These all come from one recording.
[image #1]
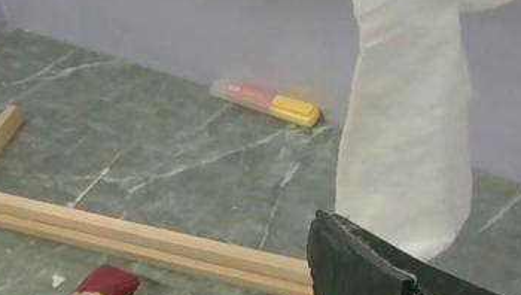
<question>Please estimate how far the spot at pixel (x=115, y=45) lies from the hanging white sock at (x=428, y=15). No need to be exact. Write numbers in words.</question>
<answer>fifty-five centimetres</answer>
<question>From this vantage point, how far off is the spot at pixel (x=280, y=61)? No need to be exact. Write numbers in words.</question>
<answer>sixty-four centimetres</answer>
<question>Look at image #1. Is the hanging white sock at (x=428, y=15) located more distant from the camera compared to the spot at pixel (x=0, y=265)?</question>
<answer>no</answer>
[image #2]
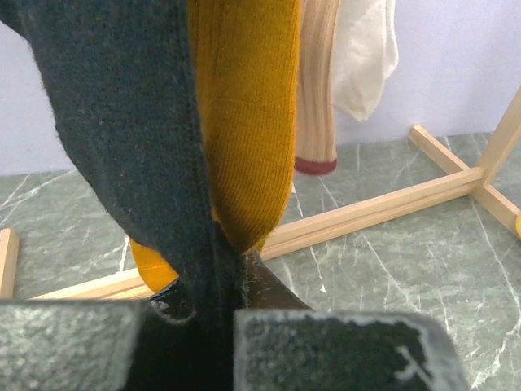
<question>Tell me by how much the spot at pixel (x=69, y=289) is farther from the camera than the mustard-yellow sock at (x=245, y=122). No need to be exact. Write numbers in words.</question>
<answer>twenty-four centimetres</answer>
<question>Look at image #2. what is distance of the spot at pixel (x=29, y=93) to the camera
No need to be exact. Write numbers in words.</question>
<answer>forty-five centimetres</answer>
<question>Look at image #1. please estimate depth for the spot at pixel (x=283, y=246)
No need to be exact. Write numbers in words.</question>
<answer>fifty-five centimetres</answer>
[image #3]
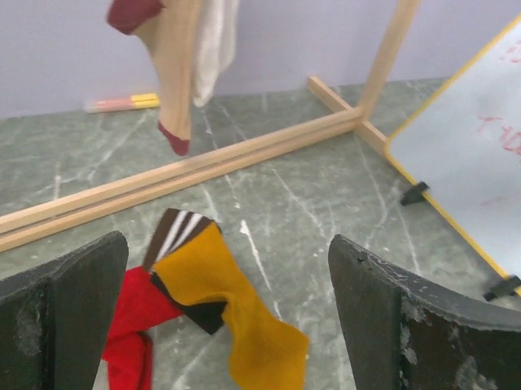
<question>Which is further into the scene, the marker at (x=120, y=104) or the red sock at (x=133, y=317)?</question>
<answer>the marker</answer>
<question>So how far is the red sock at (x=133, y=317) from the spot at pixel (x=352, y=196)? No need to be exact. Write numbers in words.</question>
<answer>thirty-three centimetres</answer>
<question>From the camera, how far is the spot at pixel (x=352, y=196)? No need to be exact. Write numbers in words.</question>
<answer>fifty centimetres</answer>
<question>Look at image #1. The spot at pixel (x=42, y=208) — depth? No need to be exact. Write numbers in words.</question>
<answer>fifty-four centimetres</answer>
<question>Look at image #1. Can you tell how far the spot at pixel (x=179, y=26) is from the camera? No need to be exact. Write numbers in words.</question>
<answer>sixty-eight centimetres</answer>
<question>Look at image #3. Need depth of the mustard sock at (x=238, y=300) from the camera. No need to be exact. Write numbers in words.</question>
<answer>thirty-three centimetres</answer>
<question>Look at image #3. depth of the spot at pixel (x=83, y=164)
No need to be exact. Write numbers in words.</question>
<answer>forty-eight centimetres</answer>
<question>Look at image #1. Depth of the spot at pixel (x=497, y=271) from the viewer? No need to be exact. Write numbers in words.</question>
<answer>fifty-three centimetres</answer>
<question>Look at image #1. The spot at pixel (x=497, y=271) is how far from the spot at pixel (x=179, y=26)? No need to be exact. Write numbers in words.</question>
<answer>thirty-eight centimetres</answer>
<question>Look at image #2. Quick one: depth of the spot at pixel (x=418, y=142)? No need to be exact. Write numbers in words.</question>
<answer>fifty-six centimetres</answer>
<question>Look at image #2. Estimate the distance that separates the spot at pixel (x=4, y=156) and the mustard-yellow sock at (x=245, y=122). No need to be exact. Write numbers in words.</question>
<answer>fifty-six centimetres</answer>
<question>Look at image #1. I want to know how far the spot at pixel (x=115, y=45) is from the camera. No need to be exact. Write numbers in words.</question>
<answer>seventy-five centimetres</answer>
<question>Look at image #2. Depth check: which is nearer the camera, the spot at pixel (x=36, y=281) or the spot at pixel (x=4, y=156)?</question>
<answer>the spot at pixel (x=36, y=281)</answer>
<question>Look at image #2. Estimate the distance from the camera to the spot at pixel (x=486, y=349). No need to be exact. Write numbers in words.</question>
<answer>thirty-four centimetres</answer>
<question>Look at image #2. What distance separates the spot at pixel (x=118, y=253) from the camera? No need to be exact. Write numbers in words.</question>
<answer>forty-two centimetres</answer>
